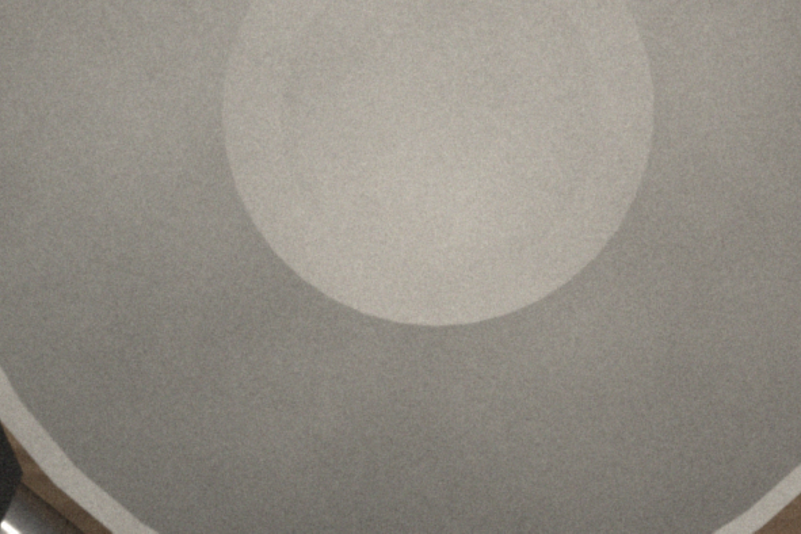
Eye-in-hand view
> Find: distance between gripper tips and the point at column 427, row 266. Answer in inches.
approximately 1.5 inches
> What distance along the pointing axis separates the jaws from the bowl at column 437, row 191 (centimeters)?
approximately 4.2 centimeters
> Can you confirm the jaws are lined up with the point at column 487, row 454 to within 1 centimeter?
no
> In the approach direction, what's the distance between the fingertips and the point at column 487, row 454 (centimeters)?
approximately 1.5 centimeters
